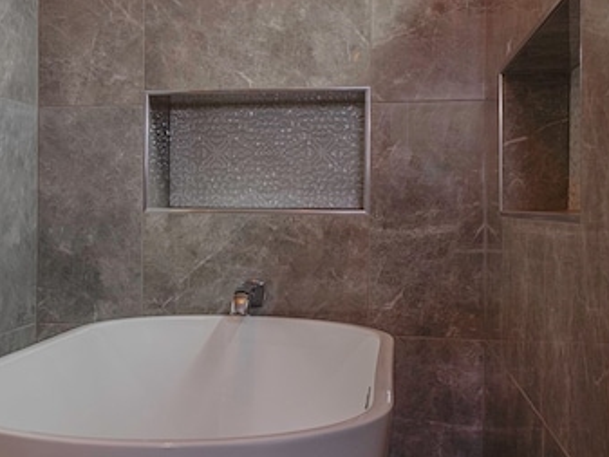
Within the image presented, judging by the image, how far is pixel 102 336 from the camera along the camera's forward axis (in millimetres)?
1981

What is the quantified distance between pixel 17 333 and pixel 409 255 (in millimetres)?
1149

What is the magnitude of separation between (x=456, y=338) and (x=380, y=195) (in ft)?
1.48

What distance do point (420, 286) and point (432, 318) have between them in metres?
0.10

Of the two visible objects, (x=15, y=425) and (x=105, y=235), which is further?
(x=105, y=235)

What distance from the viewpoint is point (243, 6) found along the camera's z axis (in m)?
2.23

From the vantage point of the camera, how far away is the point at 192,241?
7.45ft

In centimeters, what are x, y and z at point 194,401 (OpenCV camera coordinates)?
(-30, 46, 208)

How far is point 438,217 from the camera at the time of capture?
222 cm

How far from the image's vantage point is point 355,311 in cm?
224

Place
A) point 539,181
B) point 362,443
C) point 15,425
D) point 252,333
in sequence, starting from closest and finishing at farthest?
point 362,443
point 15,425
point 539,181
point 252,333

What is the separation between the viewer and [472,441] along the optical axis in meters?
2.24

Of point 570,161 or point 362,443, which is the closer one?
point 362,443

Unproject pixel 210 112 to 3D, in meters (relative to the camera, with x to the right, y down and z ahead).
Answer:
(-0.30, -0.37, 2.42)

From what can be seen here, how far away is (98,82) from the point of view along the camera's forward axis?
89.6 inches

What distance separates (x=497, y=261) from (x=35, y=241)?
1.33 meters

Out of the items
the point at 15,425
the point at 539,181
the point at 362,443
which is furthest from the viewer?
the point at 539,181

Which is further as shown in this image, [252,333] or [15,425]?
[252,333]

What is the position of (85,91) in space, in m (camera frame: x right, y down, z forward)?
(-0.67, -0.42, 2.28)

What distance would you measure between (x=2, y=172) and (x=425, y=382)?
4.32 ft

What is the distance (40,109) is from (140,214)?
45cm

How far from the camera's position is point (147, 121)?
7.47 ft

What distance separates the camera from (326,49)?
2.23 m
